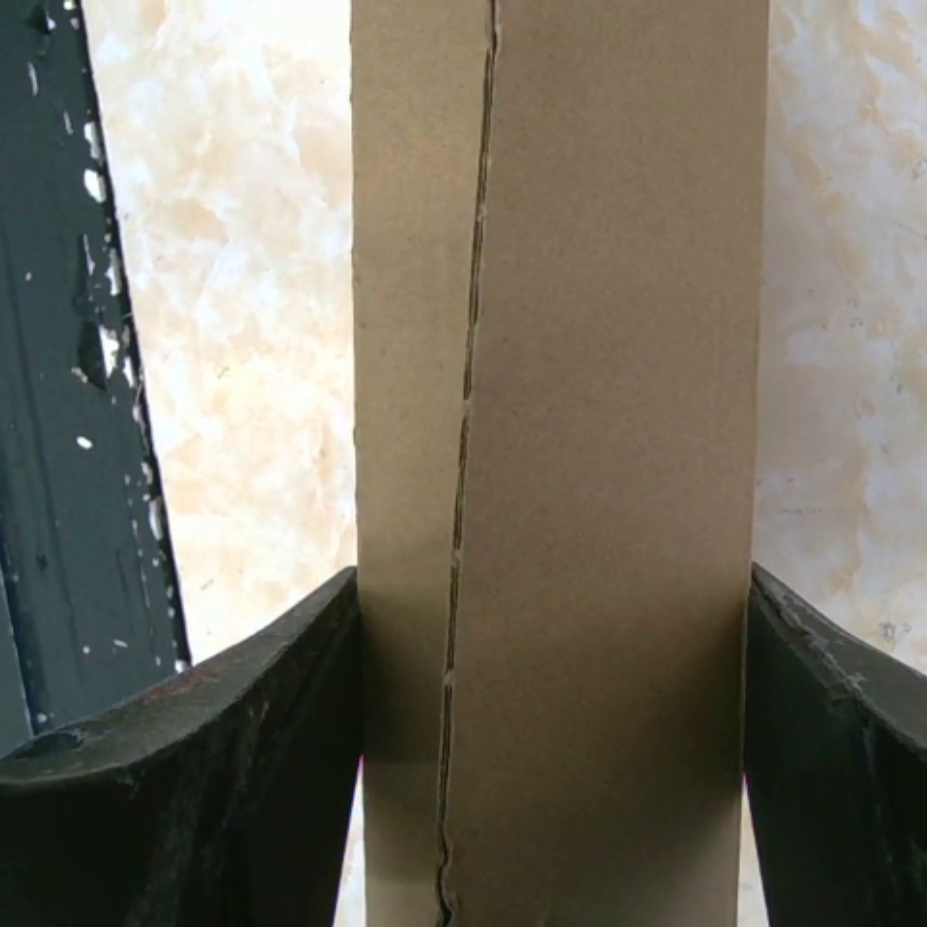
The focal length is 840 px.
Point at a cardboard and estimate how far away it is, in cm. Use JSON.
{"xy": [559, 120], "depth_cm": 11.2}
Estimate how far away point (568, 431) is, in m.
0.12
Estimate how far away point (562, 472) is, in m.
0.12
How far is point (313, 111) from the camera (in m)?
0.30
